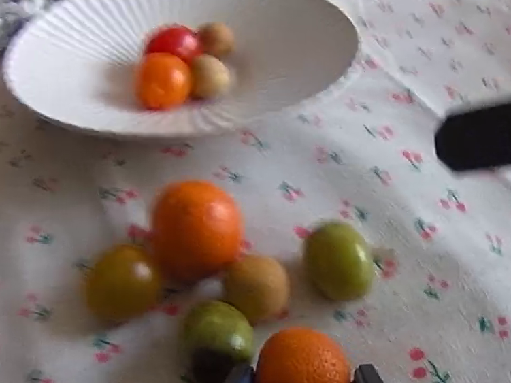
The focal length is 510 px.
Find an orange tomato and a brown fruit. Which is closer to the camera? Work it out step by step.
Orange tomato: at (162, 80), depth ≈ 26.0 cm
Brown fruit: at (256, 286), depth ≈ 19.1 cm
Compare the depths: 19.1 < 26.0
Closer: brown fruit
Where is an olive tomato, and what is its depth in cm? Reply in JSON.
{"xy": [122, 279], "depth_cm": 18.5}
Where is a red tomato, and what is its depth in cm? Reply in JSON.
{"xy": [173, 43], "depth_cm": 28.4}
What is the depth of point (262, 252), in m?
0.227
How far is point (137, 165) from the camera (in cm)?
25.3
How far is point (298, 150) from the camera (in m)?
0.275
